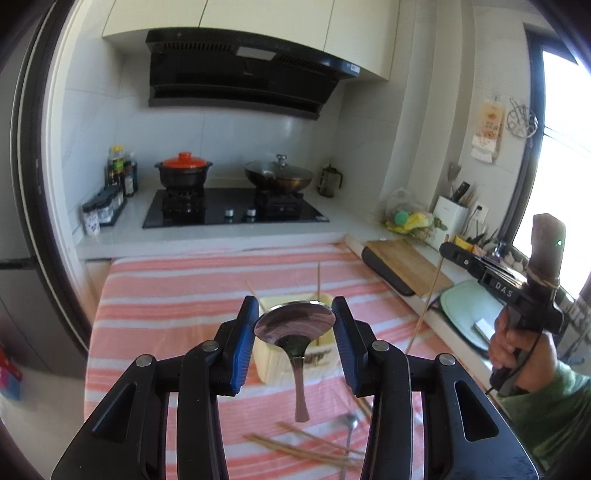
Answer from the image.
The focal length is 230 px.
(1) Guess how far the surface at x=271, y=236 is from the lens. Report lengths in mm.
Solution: 784 mm
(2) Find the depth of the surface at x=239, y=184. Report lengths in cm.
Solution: 122.8 cm
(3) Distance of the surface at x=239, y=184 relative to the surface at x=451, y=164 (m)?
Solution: 1.136 m
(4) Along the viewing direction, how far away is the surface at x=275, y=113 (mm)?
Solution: 1098 mm
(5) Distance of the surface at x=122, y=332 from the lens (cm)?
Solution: 37.4 cm
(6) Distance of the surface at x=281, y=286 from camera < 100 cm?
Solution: yes
